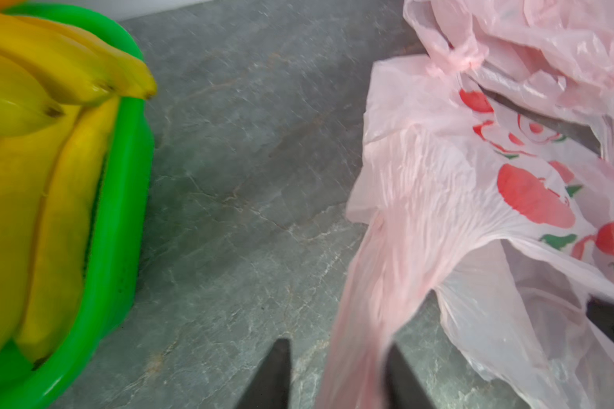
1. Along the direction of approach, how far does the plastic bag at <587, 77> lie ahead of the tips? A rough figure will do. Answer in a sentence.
The forward distance from the fingertips along the approach axis to the plastic bag at <587, 77> is 23 centimetres.
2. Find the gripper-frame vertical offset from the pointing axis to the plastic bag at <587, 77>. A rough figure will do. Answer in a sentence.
The gripper's vertical error to the plastic bag at <587, 77>, expressed in its own frame, is 7 centimetres up.
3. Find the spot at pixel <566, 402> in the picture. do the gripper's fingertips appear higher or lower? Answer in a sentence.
In the picture, the gripper's fingertips appear higher than the spot at pixel <566, 402>.
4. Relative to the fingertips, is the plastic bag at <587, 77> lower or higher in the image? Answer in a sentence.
In the image, the plastic bag at <587, 77> appears higher than the fingertips.
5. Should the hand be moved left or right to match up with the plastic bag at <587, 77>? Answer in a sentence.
Compared with the jaws, the plastic bag at <587, 77> is off to the right.
